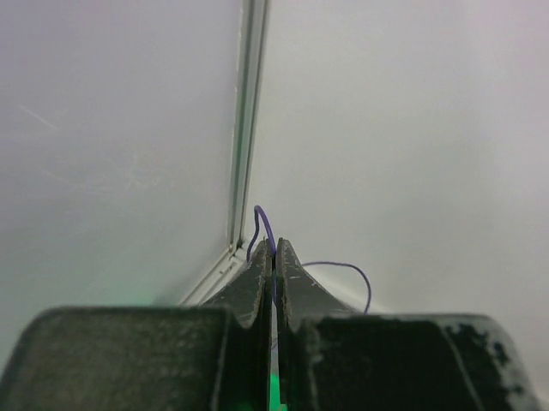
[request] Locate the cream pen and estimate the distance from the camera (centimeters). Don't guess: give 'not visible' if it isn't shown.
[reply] not visible
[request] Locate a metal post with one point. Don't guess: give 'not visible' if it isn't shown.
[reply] (246, 120)
